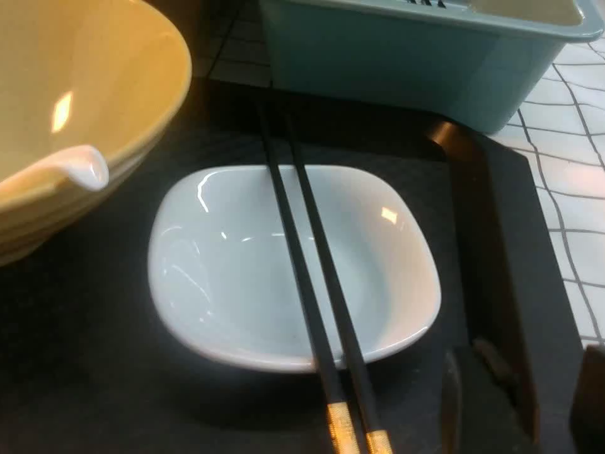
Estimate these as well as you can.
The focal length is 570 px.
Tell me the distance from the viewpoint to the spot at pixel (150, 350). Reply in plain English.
The camera is 8.8 inches from the spot at pixel (150, 350).
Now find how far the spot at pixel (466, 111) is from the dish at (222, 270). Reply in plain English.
It comes to 7.7 inches.
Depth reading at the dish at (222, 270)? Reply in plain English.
The camera is 9.9 inches from the dish at (222, 270).
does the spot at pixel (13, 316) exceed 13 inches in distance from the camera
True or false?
False
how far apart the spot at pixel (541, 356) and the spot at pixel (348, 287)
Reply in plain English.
Straight line: 3.3 inches.
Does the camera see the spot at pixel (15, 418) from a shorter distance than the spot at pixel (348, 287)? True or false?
True
